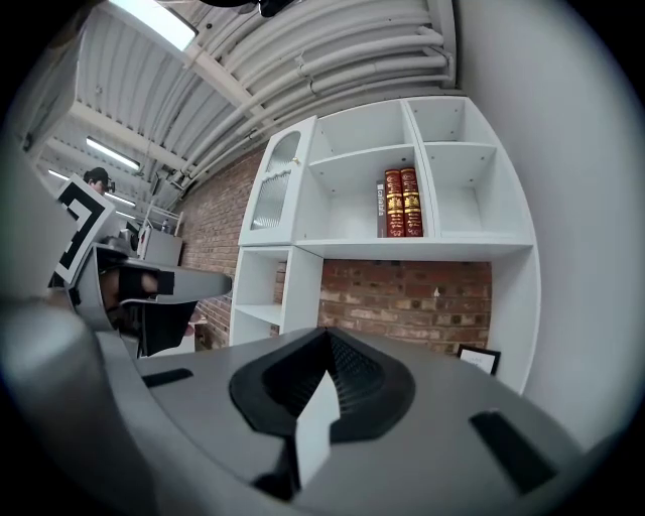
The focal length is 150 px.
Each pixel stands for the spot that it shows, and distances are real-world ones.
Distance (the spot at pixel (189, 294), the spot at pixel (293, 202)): 44.1cm
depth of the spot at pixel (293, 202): 49.6cm
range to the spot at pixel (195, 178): 190.0cm
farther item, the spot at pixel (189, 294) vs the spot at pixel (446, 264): The spot at pixel (446, 264)
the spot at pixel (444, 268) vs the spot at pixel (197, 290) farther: The spot at pixel (444, 268)
